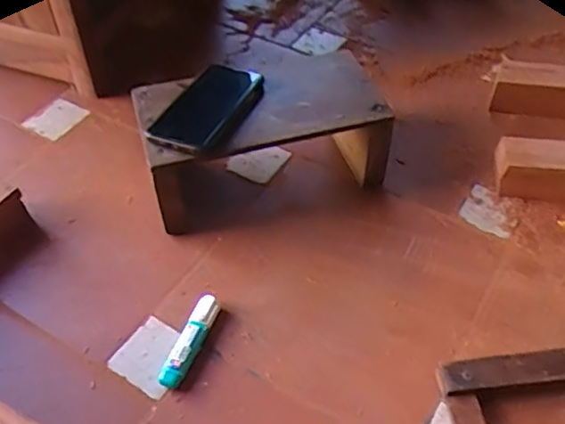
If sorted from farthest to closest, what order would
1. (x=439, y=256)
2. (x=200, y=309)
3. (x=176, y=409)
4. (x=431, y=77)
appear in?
1. (x=431, y=77)
2. (x=439, y=256)
3. (x=200, y=309)
4. (x=176, y=409)

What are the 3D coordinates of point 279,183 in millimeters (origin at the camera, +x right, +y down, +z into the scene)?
(-4, -37, 778)

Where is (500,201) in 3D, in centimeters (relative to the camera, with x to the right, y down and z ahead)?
(27.7, -1.3, 75.8)

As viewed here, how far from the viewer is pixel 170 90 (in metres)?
0.72

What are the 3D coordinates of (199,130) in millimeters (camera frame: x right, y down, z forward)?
(-94, -92, 671)

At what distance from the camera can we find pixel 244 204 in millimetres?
766

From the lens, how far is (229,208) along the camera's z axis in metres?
0.75

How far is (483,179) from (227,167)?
338mm

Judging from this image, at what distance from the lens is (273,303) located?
647mm

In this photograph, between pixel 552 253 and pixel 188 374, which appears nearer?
pixel 188 374

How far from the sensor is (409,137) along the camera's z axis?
2.743 ft

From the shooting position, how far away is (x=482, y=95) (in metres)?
0.91

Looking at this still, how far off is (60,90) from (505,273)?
735 mm

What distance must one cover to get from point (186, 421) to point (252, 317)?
126 millimetres

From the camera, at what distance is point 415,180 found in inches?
30.80

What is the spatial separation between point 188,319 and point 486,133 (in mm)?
503

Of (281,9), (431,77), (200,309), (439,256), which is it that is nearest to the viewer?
(200,309)

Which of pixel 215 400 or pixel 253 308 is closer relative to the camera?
pixel 215 400

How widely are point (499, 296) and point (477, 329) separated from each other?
0.05 m

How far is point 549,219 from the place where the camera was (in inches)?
29.03

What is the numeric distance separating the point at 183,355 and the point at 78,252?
0.20 meters

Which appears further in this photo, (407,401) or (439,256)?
(439,256)

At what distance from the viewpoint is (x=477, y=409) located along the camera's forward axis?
55.8 cm
